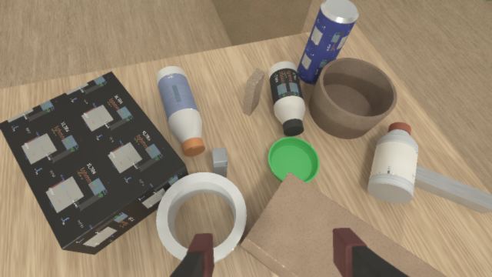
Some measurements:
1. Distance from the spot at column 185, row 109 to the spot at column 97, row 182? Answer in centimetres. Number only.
14.1
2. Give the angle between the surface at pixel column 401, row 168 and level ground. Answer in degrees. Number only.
7
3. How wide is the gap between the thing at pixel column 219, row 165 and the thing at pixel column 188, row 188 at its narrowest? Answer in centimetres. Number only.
0.9
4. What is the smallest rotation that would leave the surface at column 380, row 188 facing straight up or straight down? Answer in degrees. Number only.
90
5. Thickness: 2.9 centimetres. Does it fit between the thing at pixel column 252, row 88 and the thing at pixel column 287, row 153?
yep
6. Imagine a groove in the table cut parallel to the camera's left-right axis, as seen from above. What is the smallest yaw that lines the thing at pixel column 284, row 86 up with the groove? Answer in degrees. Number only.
86
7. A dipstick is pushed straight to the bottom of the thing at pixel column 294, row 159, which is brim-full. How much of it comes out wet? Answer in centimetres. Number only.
1.4
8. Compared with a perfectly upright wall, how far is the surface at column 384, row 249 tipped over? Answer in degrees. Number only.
90
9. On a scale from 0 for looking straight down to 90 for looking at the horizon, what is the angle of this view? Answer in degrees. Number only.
29
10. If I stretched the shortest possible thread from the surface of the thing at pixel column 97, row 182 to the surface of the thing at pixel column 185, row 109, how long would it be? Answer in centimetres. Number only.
1.3
